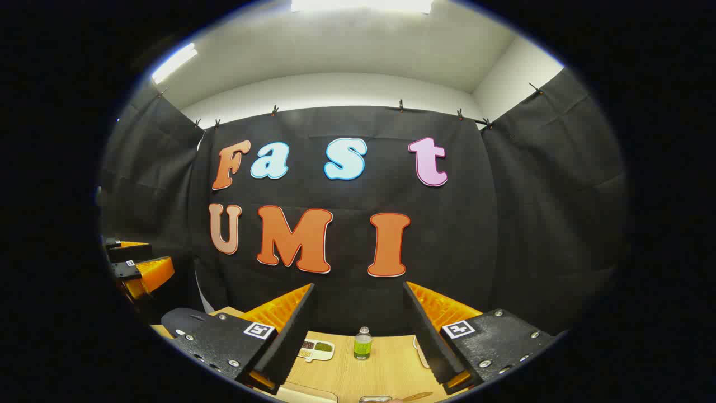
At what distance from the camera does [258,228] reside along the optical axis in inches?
29.84

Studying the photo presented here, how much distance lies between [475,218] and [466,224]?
2.68 inches

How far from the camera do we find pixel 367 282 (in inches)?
28.23

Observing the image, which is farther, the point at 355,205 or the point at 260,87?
the point at 260,87

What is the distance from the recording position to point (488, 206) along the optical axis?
78.4cm

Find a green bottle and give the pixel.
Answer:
(362, 343)

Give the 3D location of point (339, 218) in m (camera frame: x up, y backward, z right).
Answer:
(-0.064, -0.778, -0.088)

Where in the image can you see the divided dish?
[316, 350]

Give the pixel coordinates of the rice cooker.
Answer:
[184, 319]

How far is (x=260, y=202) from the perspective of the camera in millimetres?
781

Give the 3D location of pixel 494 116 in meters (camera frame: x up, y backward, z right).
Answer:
(1.555, -1.851, 2.097)

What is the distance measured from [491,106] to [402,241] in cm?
301.8

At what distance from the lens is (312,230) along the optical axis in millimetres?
758

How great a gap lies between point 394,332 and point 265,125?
1.489m

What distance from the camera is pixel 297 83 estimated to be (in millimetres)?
1743

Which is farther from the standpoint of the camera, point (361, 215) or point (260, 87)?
point (260, 87)

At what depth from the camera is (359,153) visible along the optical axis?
0.867 meters

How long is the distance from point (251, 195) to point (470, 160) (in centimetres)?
121.4

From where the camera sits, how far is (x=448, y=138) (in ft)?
3.047

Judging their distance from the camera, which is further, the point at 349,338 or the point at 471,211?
the point at 471,211
